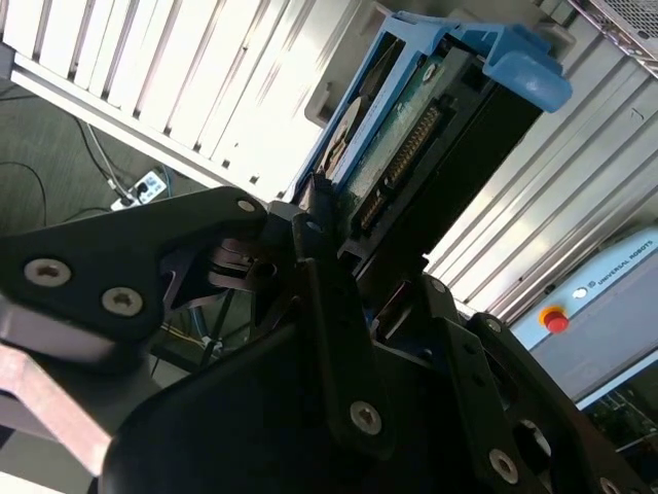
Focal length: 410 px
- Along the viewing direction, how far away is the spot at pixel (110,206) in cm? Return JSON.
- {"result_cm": 150.9}
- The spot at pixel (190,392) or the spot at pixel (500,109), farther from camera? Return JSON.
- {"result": "spot at pixel (500,109)"}
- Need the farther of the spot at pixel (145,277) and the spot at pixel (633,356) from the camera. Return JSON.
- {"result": "spot at pixel (633,356)"}
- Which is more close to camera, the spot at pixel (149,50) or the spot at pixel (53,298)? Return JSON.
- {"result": "spot at pixel (53,298)"}
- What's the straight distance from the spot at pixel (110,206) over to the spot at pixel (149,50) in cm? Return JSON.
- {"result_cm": 121.8}
